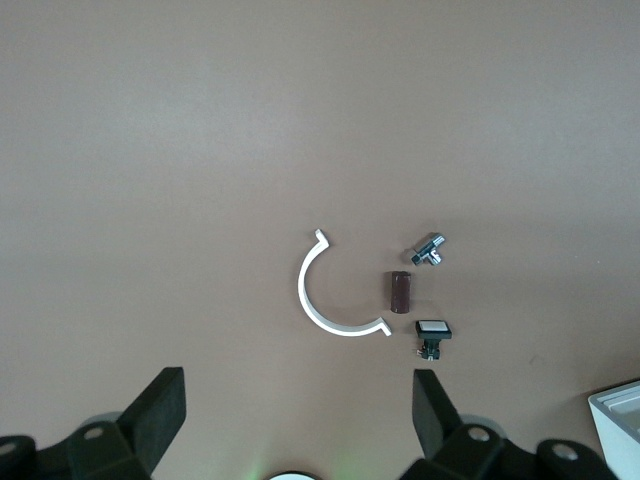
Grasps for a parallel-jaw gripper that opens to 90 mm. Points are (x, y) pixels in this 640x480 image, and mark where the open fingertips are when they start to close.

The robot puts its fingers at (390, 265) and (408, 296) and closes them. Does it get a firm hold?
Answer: No

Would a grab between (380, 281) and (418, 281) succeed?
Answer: Yes

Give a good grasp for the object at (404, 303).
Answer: [[385, 290], [415, 291]]

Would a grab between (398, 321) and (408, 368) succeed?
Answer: No

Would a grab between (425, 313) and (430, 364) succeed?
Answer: Yes

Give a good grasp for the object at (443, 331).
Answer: [[424, 314], [436, 361]]

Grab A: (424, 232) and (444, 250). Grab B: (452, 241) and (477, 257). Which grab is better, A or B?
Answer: A

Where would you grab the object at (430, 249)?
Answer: [[418, 238], [440, 266]]

